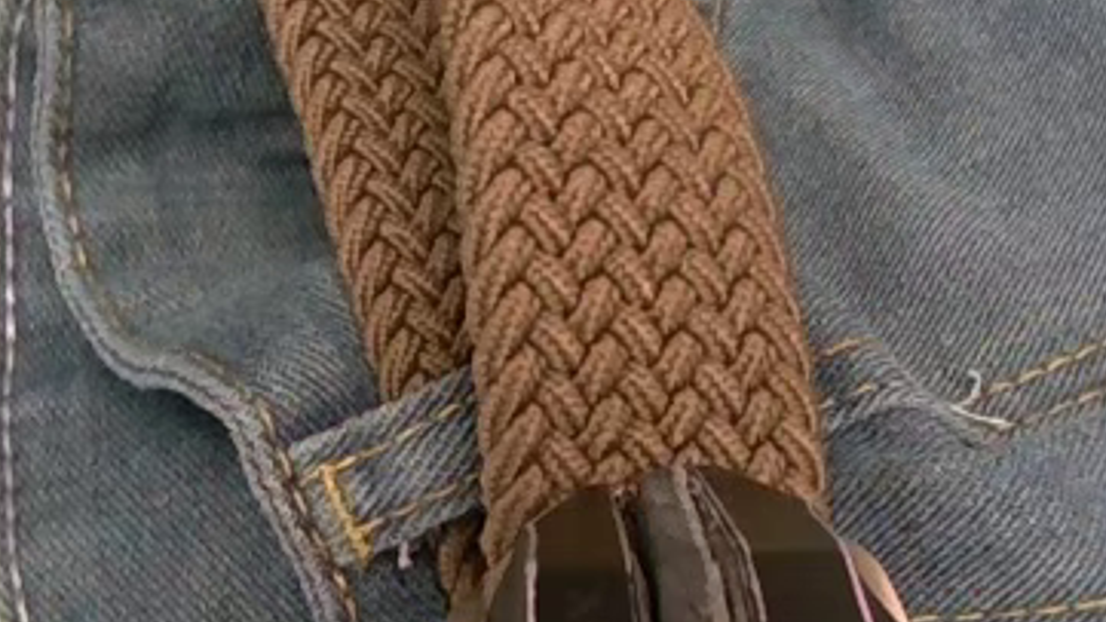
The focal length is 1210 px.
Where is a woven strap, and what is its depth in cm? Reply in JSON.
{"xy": [549, 209], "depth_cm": 10.7}
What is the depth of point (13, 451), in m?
0.130
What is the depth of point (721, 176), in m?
0.112
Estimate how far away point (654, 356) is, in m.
0.101
